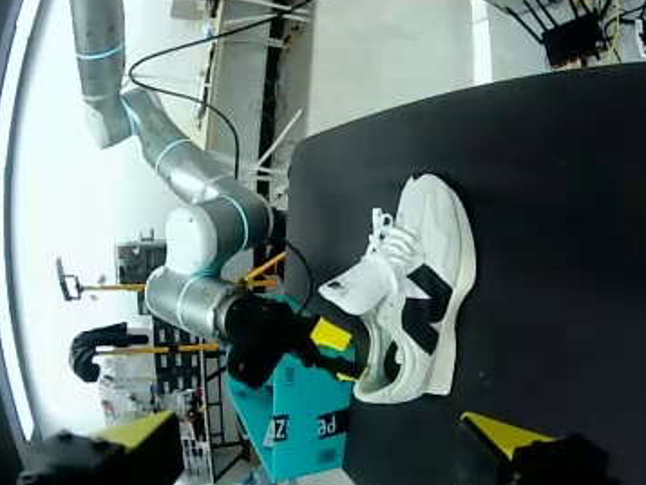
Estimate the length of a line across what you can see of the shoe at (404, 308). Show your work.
Real size: about 22.8 cm
Opposite edges: (386, 213), (421, 393)
Size in the image = sqrt((421 - 386)^2 + (393 - 213)^2) = 183 px
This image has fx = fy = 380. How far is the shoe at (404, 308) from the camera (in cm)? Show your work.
Distance from the camera = focal length * real size / size in the image = 380 * 22.8 / 183 = 47.3 cm
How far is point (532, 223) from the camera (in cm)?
34.9
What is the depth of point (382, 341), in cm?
49.3
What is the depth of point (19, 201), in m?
2.525
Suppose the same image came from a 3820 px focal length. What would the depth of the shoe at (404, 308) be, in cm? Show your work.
Distance from the camera = focal length * real size / size in the image = 3820 * 22.8 / 183 = 475.9 cm
